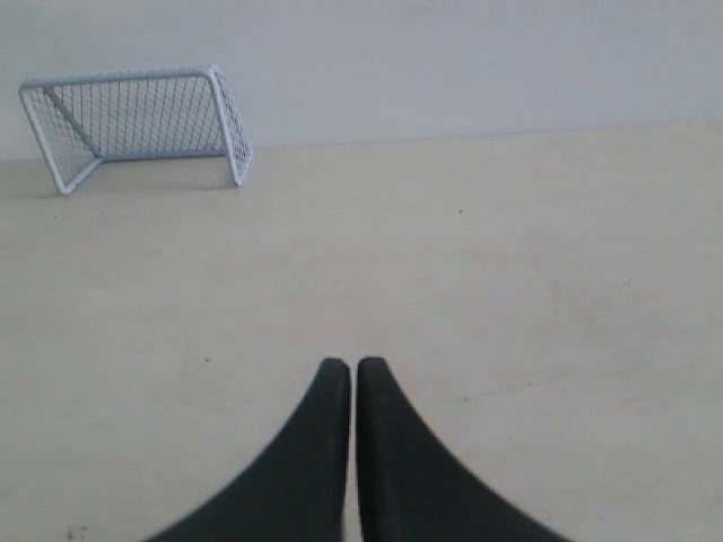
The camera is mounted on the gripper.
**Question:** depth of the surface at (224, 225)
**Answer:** Approximately 0.543 m.

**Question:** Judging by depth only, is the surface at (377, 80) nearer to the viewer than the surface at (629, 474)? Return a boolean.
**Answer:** False

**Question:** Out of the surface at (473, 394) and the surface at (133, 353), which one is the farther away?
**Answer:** The surface at (133, 353).

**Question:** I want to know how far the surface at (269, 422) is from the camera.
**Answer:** Approximately 0.340 m.

